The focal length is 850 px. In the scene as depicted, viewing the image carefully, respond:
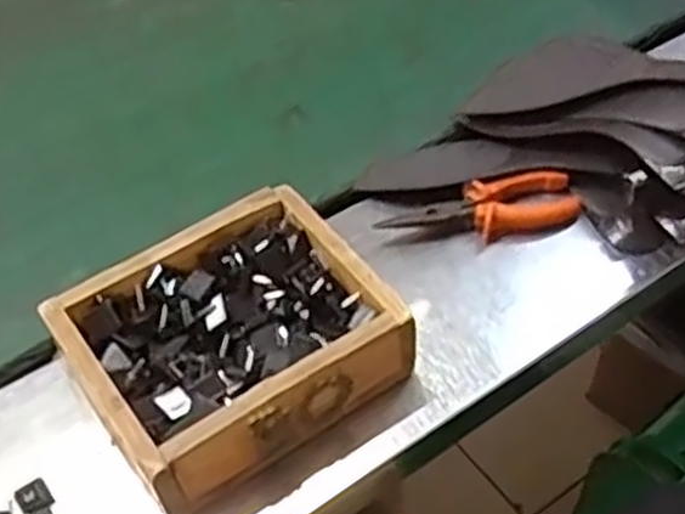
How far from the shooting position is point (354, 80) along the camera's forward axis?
32.15 inches

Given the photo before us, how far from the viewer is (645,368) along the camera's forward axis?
1371 mm

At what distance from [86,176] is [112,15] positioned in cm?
23.7

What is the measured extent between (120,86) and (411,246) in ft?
1.142

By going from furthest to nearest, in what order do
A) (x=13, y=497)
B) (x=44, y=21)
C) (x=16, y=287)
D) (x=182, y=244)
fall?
(x=44, y=21) > (x=16, y=287) > (x=182, y=244) > (x=13, y=497)

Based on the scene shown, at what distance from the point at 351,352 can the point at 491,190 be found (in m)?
0.214

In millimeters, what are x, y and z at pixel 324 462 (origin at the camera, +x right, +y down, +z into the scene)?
(-11, 136, 564)

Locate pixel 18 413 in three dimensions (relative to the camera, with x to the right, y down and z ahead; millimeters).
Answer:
(-206, 101, 567)

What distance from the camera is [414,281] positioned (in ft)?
2.060

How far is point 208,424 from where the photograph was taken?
480 mm

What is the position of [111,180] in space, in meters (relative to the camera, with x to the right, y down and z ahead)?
(-0.193, -0.064, 0.750)

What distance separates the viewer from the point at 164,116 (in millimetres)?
801

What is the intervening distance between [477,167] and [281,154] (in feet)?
0.582

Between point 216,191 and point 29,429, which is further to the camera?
point 216,191

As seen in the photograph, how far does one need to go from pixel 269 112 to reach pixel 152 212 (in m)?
0.145

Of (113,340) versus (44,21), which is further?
(44,21)

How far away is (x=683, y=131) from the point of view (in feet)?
1.942

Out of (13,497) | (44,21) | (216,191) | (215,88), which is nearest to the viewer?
(13,497)

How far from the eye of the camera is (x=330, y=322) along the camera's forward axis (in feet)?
1.803

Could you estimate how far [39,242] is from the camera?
0.703m

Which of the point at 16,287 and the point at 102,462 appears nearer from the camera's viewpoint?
the point at 102,462

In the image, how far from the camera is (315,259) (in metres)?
0.579

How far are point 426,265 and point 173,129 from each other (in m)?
0.288
